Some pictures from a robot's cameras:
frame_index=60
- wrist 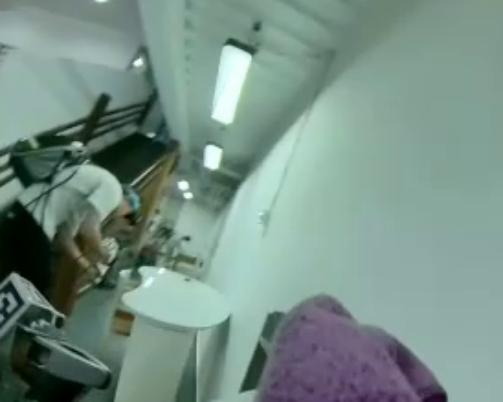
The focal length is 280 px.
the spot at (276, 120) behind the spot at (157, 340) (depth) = 1.9 m
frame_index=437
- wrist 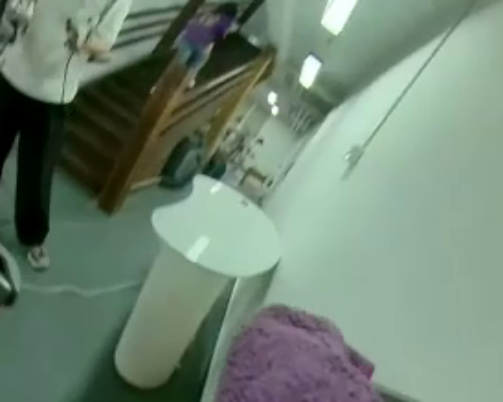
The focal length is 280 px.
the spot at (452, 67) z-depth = 0.7 m
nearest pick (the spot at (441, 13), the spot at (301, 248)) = the spot at (301, 248)
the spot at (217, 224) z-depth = 1.2 m
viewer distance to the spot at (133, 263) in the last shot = 1.8 m
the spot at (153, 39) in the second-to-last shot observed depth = 2.0 m
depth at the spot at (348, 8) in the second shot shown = 1.6 m
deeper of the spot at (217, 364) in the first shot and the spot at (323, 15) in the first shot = the spot at (323, 15) in the first shot
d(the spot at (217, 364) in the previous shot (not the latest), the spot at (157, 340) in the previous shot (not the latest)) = 0.4 m
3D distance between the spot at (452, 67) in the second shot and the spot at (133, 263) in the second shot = 2.0 m
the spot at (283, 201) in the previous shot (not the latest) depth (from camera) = 1.4 m
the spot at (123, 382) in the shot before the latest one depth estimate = 1.0 m
